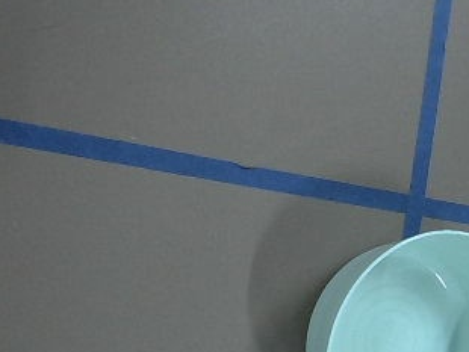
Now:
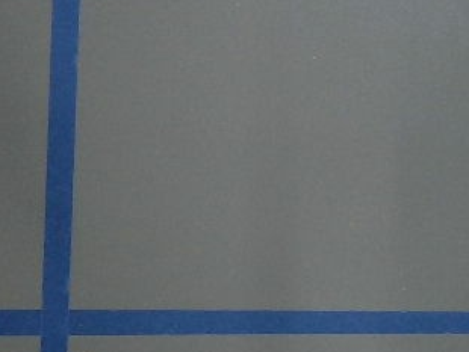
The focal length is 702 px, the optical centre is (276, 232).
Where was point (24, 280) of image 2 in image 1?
out of view
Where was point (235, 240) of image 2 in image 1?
out of view
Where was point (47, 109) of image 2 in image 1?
out of view
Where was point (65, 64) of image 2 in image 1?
out of view
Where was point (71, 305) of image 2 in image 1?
out of view
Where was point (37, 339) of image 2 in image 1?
out of view
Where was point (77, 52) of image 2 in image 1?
out of view
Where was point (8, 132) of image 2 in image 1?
out of view
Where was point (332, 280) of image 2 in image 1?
out of view
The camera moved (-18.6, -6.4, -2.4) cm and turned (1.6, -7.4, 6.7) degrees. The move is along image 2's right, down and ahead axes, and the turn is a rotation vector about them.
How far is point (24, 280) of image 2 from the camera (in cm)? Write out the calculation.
Match in image 1: out of view, so can't triangulate
Estimated depth ≈ 26.9 cm
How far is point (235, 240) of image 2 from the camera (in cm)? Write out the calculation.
Match in image 1: out of view, so can't triangulate
Estimated depth ≈ 28.9 cm
